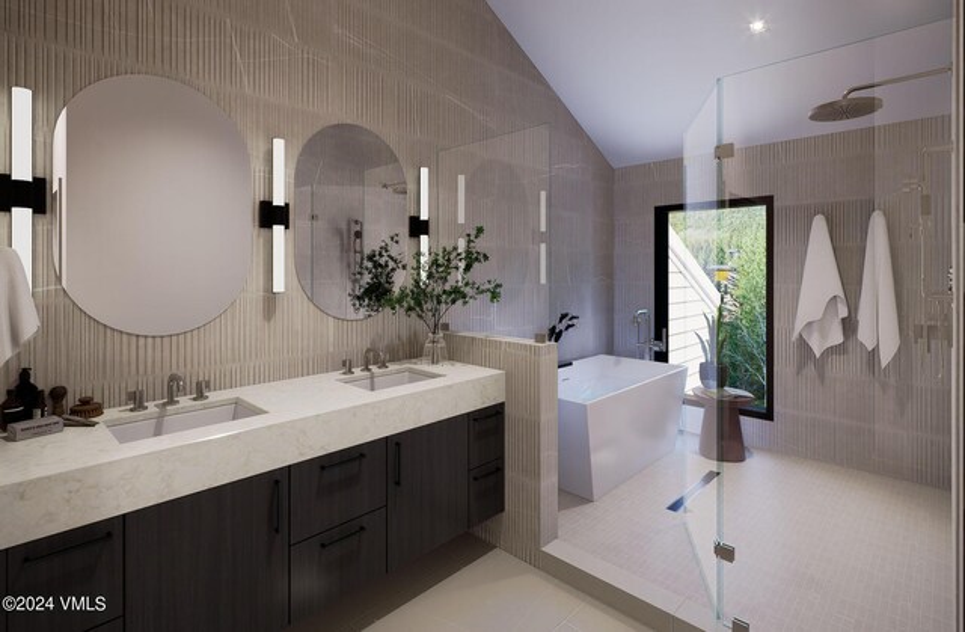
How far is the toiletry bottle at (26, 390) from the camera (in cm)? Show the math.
Endpoints: (20, 368), (38, 411)
Physical span ≈ 15.6 cm
Span in pixels = √((38 − 20)² + (411 − 368)²) = 47 px
Focal length ≈ 500 px
Distance from the camera = focal length × physical span ÷ span in pixels = 500 × 15.6 ÷ 47 = 166.0 cm
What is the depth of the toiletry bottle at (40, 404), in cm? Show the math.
Endpoints: (41, 389), (39, 418)
Physical span ≈ 10.1 cm
Span in pixels = √((41 − 39)² + (418 − 389)²) = 29 px
Distance from the camera = focal length × physical span ÷ span in pixels = 500 × 10.1 ÷ 29 = 174.1 cm
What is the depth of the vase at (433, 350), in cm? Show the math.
Endpoints: (435, 334), (435, 364)
Physical span ≈ 17.2 cm
Span in pixels = 364 − 334 = 30 px
Distance from the camera = focal length × physical span ÷ span in pixels = 500 × 17.2 ÷ 30 = 286.7 cm
